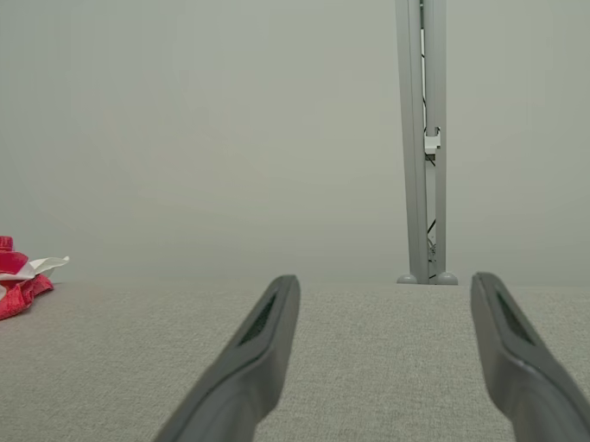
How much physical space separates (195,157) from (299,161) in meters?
0.20

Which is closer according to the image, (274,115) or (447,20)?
(447,20)

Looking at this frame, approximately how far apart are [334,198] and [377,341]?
1.425 ft

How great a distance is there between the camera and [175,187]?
0.87 meters

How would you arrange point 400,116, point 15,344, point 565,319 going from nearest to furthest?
1. point 565,319
2. point 15,344
3. point 400,116

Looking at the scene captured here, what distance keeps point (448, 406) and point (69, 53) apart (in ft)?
2.85

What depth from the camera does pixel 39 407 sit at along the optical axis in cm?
34.9

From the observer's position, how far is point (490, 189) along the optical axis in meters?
0.67

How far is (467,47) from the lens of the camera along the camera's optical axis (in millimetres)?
616

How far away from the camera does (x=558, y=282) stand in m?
0.67

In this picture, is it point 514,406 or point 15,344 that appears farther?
point 15,344

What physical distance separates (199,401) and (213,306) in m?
0.42

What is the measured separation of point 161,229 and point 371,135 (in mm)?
466

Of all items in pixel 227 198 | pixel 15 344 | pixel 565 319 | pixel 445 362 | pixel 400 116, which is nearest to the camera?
pixel 445 362

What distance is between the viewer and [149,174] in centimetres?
87.8

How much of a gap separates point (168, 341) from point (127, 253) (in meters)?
0.60

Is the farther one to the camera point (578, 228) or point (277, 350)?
point (578, 228)

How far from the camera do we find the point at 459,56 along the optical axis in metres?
0.62

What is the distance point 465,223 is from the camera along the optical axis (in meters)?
0.70

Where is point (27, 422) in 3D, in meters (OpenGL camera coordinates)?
(-0.192, -0.146, -0.334)

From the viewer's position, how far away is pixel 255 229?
0.84 m

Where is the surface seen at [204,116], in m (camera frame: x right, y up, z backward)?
(-0.153, 0.181, -0.799)

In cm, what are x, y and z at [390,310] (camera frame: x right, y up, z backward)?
(9.4, -8.9, -41.0)
